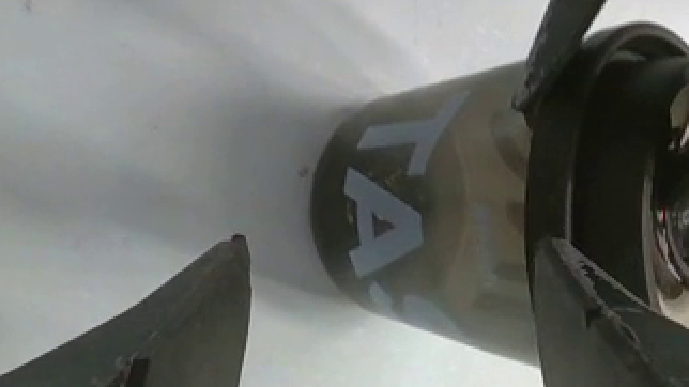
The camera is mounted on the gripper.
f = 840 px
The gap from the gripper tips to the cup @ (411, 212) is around 5.8 cm.
